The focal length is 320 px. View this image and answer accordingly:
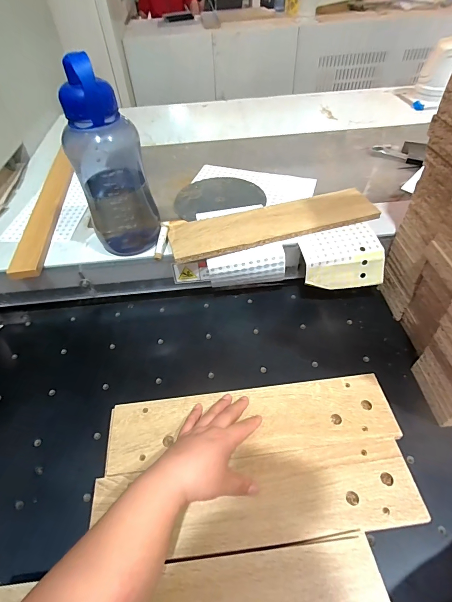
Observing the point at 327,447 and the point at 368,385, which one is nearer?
the point at 327,447

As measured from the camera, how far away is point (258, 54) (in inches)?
70.55

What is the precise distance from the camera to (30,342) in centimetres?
56.4

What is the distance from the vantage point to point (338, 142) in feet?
2.548

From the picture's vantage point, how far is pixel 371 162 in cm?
71.7

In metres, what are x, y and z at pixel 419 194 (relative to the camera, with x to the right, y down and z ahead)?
(0.285, -0.157, 0.477)

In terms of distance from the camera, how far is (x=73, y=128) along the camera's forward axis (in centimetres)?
41.4

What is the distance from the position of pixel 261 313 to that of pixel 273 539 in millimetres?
337

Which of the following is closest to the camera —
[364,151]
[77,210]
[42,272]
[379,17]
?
[42,272]

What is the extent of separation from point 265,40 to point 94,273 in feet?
6.097

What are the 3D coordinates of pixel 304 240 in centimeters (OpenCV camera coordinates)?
(13.3, -10.2, 54.9)

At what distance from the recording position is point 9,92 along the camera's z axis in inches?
27.38

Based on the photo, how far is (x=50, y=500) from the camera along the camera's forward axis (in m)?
0.404

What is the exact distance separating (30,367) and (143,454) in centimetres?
26.3

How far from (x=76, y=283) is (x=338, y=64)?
81.30 inches

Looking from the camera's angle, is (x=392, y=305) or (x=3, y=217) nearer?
(x=392, y=305)

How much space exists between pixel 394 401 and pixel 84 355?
0.492m

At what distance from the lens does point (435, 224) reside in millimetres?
448

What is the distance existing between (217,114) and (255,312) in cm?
66.0

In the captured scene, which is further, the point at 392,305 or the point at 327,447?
the point at 392,305

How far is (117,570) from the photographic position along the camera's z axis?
0.878 ft

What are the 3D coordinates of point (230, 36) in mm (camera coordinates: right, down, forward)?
(22, -1403, 1718)

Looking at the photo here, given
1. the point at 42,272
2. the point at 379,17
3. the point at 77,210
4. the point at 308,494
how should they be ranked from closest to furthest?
the point at 308,494 → the point at 42,272 → the point at 77,210 → the point at 379,17
